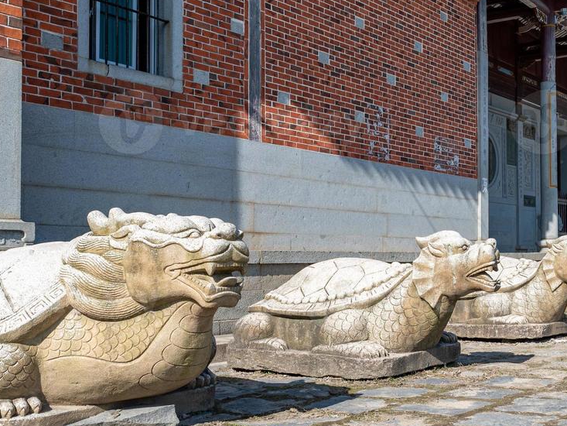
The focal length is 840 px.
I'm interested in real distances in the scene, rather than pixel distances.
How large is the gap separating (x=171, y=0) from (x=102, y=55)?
0.87 metres

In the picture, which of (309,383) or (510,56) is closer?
(309,383)

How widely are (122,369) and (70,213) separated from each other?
3.10 metres

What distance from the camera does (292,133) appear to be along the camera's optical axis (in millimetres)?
9122

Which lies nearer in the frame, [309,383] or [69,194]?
[309,383]

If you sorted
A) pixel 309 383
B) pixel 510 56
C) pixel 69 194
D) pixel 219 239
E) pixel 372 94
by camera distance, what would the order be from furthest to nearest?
pixel 510 56 > pixel 372 94 > pixel 69 194 > pixel 309 383 > pixel 219 239

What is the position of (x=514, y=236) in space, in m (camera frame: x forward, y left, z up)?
(17.75, -4.93, -0.52)

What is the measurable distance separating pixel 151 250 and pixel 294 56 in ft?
18.4

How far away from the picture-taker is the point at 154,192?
7670mm

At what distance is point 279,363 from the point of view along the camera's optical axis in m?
6.22

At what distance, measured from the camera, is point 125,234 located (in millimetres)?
4037

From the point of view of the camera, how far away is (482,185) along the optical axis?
1254cm

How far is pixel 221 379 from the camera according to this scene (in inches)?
234

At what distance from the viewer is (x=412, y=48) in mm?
11177

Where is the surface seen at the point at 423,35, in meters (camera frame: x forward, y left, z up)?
(11.41, -1.93, 2.45)

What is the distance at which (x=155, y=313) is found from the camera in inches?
162

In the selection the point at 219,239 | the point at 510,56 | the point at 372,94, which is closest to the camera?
the point at 219,239

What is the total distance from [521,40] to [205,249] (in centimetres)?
1574

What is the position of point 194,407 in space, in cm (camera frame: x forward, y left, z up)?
(465, 46, -102)

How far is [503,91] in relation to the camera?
1748 cm

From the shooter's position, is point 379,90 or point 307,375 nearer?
point 307,375

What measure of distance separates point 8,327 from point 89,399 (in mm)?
515

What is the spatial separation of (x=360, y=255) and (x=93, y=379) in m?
6.10
